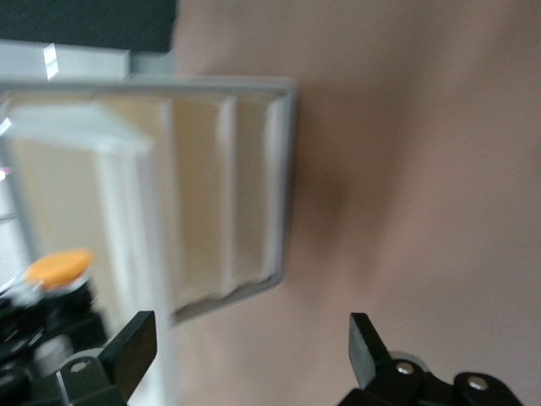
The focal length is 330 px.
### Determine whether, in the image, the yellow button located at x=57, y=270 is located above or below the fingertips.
Above.

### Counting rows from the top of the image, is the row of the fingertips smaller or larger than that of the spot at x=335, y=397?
Smaller.

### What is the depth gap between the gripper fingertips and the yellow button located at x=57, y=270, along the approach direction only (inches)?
4.5 in.

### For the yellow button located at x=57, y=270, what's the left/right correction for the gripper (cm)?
Left: 17.5 cm.

